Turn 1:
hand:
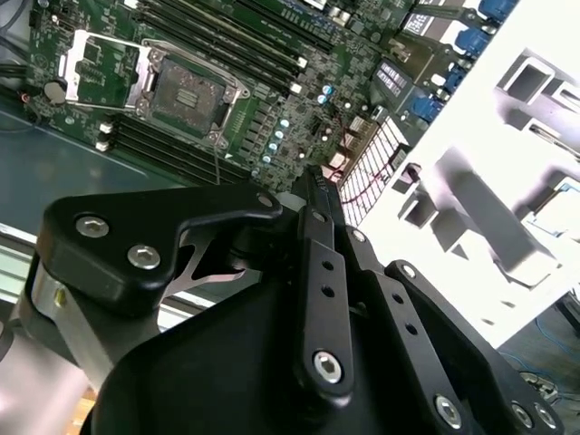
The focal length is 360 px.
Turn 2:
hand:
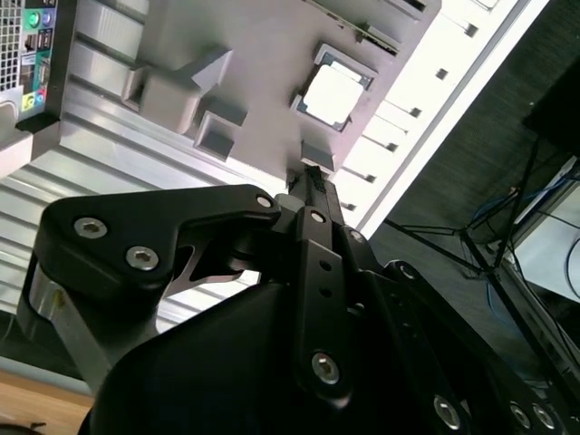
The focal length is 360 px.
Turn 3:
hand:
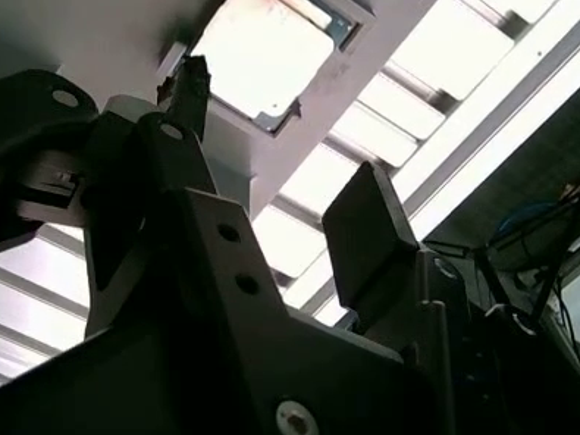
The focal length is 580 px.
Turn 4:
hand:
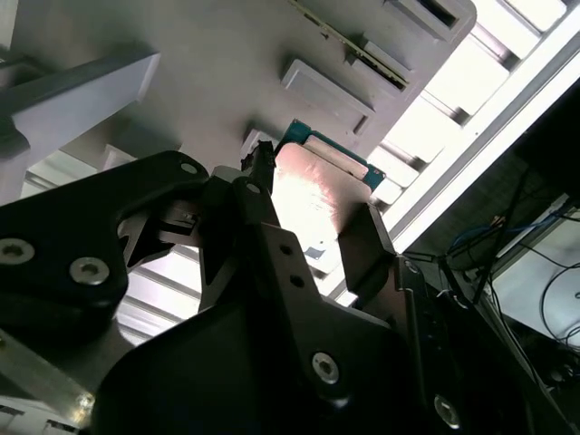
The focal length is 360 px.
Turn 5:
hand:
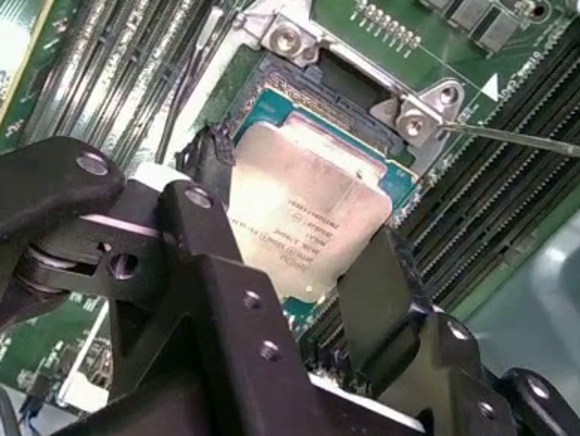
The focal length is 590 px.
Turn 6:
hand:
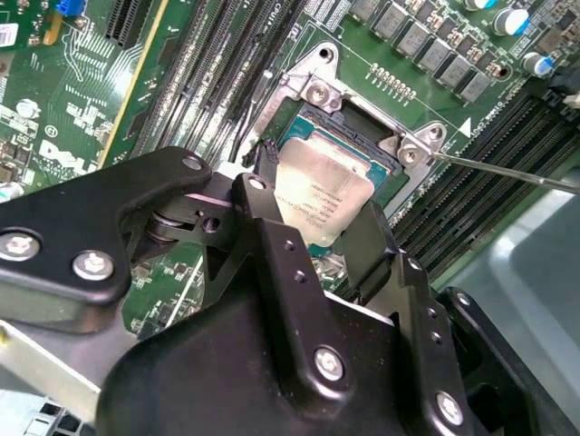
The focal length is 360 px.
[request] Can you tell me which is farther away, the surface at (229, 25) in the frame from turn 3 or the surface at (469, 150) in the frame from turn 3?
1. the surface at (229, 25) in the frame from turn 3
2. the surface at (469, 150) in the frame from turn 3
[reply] 2.
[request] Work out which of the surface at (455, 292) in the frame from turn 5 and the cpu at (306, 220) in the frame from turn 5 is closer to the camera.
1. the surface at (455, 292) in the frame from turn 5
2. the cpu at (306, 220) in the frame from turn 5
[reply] 2.
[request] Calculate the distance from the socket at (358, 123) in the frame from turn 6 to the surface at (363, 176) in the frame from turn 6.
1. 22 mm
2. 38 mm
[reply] 1.
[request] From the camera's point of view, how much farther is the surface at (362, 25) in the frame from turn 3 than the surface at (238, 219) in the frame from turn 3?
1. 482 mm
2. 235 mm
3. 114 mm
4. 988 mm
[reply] 3.
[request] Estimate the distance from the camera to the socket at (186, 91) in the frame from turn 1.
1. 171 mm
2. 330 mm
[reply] 2.
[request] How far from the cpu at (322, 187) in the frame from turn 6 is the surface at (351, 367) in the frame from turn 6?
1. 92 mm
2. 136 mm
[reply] 1.
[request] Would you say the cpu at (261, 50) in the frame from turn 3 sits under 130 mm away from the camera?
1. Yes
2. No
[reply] 2.
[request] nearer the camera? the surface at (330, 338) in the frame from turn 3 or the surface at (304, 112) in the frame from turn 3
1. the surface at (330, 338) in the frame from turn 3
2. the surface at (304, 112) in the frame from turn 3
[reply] 1.
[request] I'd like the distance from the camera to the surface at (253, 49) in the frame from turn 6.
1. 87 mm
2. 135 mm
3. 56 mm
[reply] 2.
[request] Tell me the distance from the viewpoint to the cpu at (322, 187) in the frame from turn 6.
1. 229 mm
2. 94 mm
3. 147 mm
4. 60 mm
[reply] 3.
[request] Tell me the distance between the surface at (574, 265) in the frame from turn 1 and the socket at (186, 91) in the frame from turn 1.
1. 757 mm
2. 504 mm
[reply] 2.
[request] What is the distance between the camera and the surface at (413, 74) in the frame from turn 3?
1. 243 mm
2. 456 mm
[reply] 1.
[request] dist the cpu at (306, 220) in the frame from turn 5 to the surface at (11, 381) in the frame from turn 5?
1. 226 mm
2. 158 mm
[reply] 2.
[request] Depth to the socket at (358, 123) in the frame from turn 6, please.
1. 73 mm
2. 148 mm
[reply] 2.
